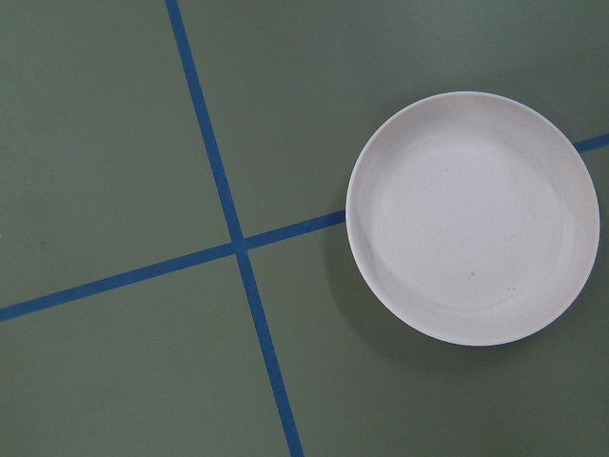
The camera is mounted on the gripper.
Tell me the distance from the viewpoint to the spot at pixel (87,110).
376 mm
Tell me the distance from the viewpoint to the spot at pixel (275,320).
359 mm
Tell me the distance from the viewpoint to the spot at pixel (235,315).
359 mm
